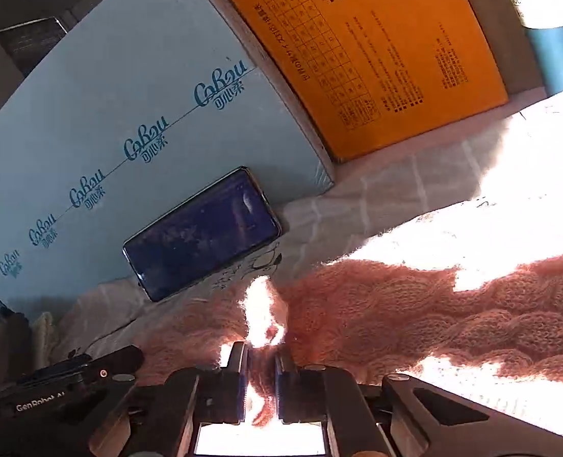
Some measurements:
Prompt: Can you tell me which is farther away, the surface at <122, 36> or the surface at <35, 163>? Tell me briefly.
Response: Farther: the surface at <35, 163>

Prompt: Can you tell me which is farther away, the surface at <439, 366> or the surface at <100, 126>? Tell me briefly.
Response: Farther: the surface at <100, 126>

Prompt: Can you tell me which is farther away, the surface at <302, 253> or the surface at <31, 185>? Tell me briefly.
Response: Farther: the surface at <31, 185>

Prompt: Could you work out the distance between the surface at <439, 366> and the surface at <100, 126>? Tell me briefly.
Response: approx 0.341 meters

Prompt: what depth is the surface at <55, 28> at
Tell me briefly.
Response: Roughly 3.185 meters.

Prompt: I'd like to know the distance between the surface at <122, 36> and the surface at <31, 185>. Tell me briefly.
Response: Best guess: 0.191 meters.

